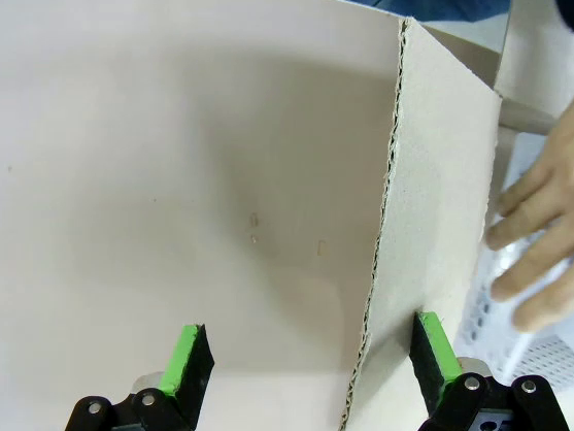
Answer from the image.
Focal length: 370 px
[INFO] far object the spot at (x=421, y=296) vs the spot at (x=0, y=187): the spot at (x=0, y=187)
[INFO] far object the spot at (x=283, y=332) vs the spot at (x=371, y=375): the spot at (x=283, y=332)
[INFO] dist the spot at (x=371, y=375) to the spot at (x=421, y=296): 3.6 cm
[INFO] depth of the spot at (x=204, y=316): 27.8 cm
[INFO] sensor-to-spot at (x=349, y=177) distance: 27.8 cm
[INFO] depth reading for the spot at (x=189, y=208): 25.8 cm
